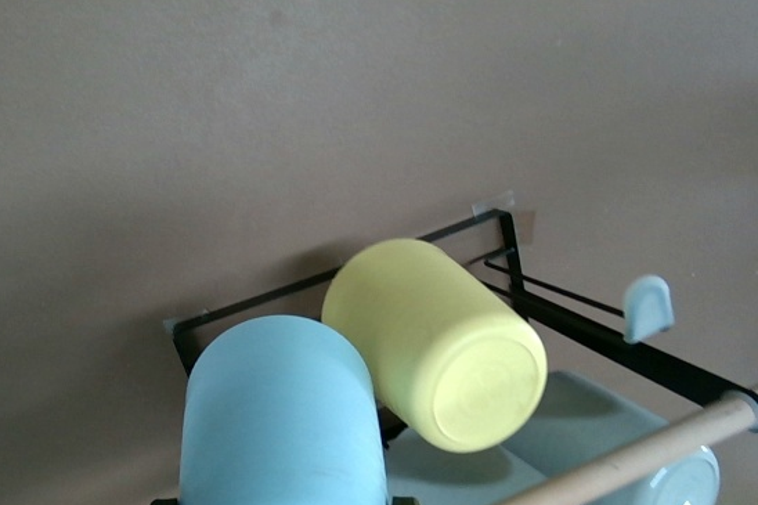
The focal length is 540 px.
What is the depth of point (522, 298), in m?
0.34
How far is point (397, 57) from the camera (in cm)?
31.2
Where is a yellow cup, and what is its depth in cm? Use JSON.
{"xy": [455, 361], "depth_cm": 19.2}
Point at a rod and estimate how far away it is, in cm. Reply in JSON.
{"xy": [725, 417], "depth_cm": 21.5}
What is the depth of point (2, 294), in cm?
29.2
